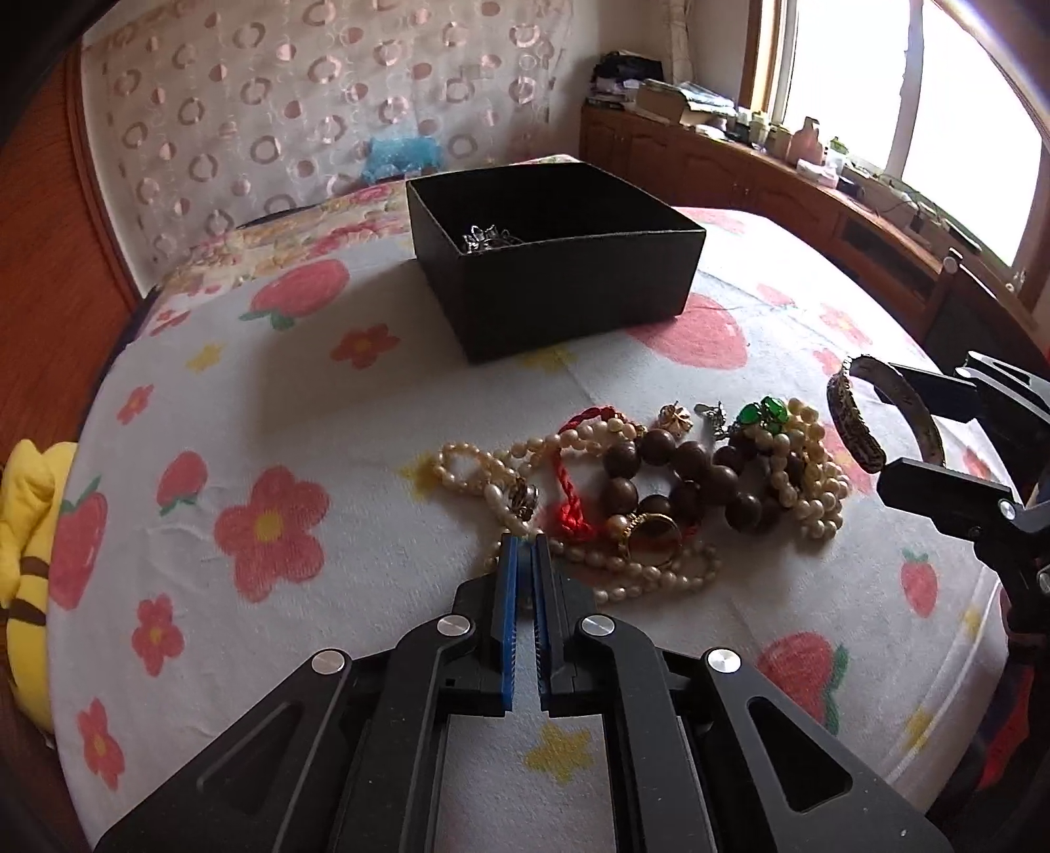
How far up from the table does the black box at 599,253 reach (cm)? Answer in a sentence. Its top is 6 cm up.
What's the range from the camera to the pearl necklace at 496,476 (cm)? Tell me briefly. Roughly 14 cm from the viewpoint.
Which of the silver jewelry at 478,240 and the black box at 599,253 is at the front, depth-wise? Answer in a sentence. That's the black box.
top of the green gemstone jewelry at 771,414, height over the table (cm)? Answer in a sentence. It reaches 3 cm.
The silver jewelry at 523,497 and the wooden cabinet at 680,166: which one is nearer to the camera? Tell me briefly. the silver jewelry
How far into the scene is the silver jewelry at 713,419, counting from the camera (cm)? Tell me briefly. Looks like 17 cm.
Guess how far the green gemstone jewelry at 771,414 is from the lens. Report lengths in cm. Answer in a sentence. I'd estimate 13 cm.
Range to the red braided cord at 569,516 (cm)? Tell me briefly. Looks like 13 cm.
